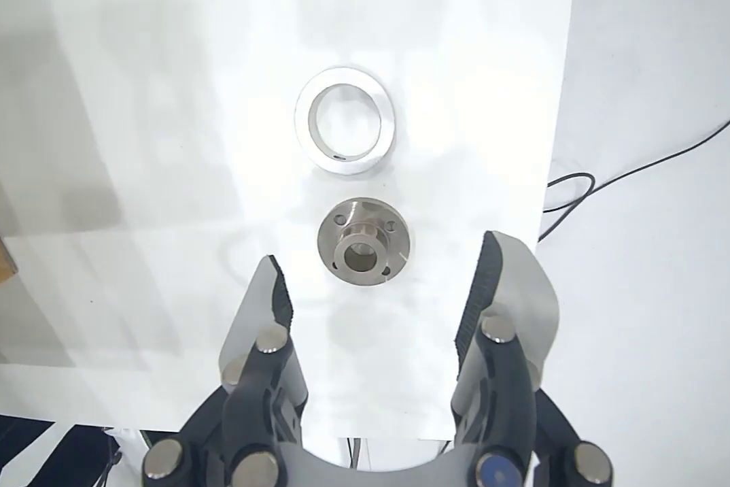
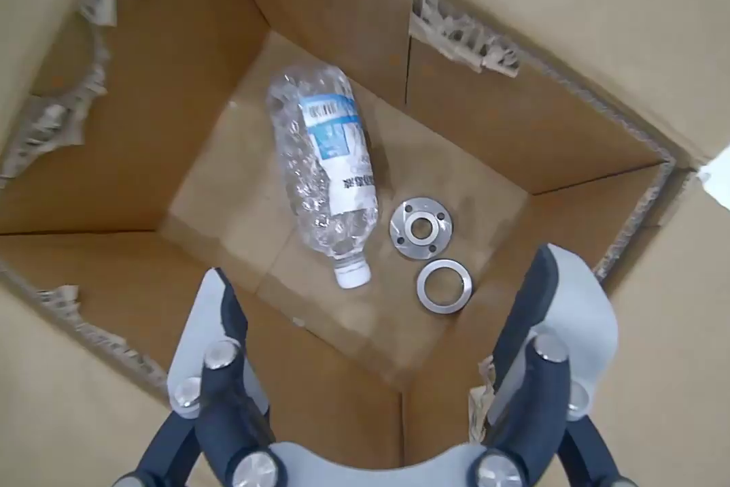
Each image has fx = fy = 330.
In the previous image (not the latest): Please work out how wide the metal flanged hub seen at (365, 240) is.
About 0.056 m
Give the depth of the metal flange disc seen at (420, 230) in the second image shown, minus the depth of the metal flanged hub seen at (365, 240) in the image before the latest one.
0.122 m
